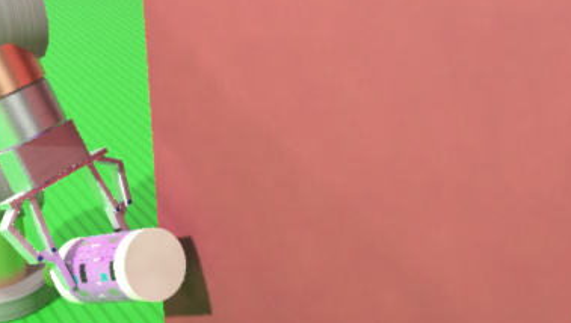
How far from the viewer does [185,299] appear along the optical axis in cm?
91.8

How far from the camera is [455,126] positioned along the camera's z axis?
0.578 meters

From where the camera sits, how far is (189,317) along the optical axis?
922 mm

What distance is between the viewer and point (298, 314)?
77.4cm

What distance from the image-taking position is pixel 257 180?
76.3cm

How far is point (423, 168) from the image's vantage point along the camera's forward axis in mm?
611

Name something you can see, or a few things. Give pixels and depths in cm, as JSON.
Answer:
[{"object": "bottle", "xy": [121, 267], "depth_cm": 81.8}]
